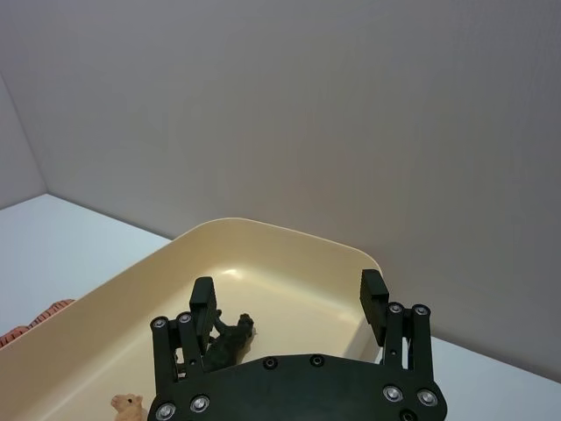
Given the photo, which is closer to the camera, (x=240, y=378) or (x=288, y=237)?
(x=240, y=378)

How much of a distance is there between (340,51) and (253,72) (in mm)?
96

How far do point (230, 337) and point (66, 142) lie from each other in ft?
1.680

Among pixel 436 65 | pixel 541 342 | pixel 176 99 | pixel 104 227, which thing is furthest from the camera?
pixel 104 227

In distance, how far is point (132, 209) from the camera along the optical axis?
1.988 ft

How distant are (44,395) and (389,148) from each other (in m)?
0.385

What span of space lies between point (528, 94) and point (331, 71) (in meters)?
0.149

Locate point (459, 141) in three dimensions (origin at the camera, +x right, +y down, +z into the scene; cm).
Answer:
(14.3, -5.5, 27.2)

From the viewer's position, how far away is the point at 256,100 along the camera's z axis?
36.2 centimetres

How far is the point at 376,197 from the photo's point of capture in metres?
0.338

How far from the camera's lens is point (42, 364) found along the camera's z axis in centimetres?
31.0

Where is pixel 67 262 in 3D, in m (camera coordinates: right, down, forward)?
(-0.332, 0.081, 0.537)

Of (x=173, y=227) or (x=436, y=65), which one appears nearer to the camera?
(x=436, y=65)

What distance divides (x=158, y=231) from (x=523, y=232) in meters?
0.511

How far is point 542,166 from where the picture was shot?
24.8cm

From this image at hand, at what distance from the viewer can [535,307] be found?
11.76 inches

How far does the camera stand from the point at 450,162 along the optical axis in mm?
284

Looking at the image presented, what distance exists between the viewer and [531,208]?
0.870 ft

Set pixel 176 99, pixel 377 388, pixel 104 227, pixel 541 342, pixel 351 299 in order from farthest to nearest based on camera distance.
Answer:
pixel 104 227, pixel 176 99, pixel 351 299, pixel 541 342, pixel 377 388

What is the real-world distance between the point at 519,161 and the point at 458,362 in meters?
0.202

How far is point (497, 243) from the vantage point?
292 millimetres

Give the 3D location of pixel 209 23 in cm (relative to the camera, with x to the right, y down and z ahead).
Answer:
(-7.1, -19.2, 35.0)

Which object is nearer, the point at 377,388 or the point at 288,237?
the point at 377,388
